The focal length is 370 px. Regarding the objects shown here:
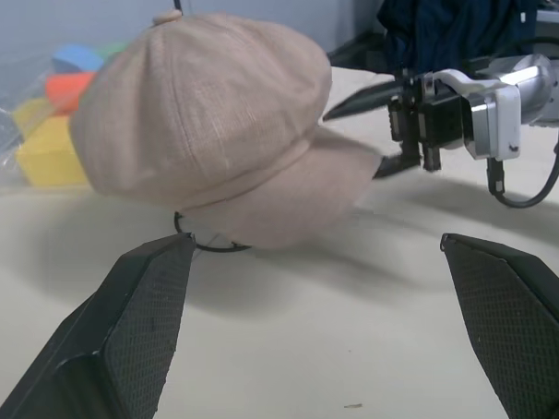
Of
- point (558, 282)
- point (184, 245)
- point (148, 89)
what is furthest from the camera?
point (148, 89)

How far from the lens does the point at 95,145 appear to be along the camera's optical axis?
0.765ft

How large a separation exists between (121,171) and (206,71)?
0.266ft

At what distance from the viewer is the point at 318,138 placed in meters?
0.272

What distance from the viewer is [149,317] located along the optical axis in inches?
2.80

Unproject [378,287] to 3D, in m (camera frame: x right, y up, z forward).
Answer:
(0.084, -0.066, 0.306)

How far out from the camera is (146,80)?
22.0 cm

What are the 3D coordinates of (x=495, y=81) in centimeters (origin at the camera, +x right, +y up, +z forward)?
(14.7, 8.7, 24.4)

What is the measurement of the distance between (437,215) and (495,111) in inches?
5.88

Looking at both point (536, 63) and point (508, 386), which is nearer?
point (508, 386)

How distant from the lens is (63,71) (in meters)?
0.526

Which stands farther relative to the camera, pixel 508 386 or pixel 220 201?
pixel 220 201

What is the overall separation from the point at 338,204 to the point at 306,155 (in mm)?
41

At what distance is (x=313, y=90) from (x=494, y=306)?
201 mm

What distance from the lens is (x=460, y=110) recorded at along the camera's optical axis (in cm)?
24.9

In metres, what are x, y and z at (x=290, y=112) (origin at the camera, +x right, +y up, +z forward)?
(0.007, 0.062, 0.233)

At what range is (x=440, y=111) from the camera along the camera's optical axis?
0.251m

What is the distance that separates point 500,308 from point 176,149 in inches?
7.03

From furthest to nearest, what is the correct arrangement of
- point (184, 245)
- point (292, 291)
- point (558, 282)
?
point (292, 291) > point (184, 245) > point (558, 282)

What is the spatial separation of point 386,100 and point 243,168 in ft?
0.453

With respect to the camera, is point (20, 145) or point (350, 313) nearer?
point (350, 313)

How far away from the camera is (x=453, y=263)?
0.096 m

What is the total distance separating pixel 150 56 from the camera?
0.221 metres
